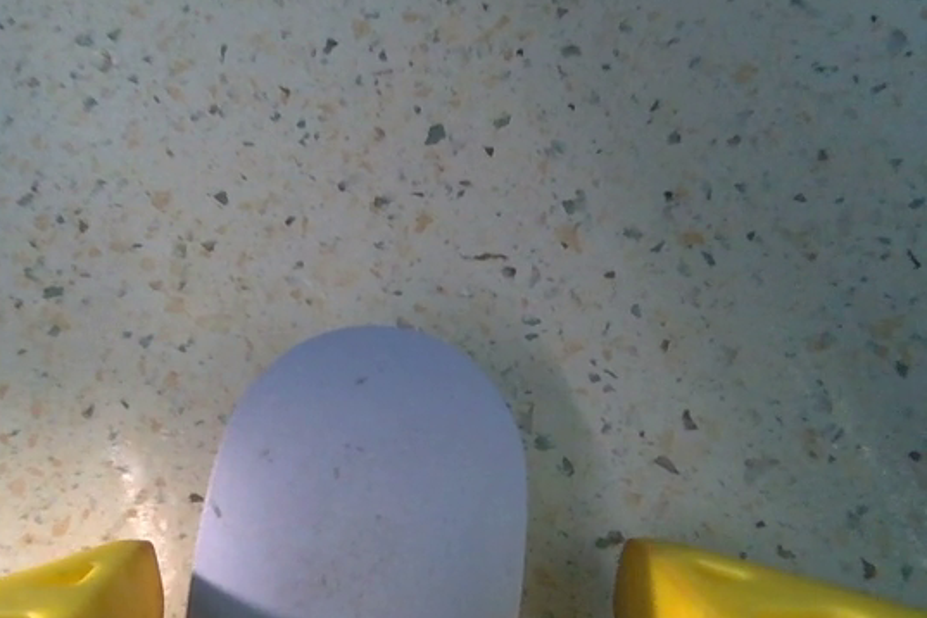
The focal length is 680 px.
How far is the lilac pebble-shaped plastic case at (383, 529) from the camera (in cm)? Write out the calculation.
Real size ≈ 4.0 cm
Edges: (199, 529), (525, 529)
Apparent size = 525 - 199 = 326 px
Depth = focal length · real size / apparent size = 680 · 4.0 / 326 = 8.3 cm
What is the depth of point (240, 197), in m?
0.122
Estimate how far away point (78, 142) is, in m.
0.129
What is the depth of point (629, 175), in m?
0.114
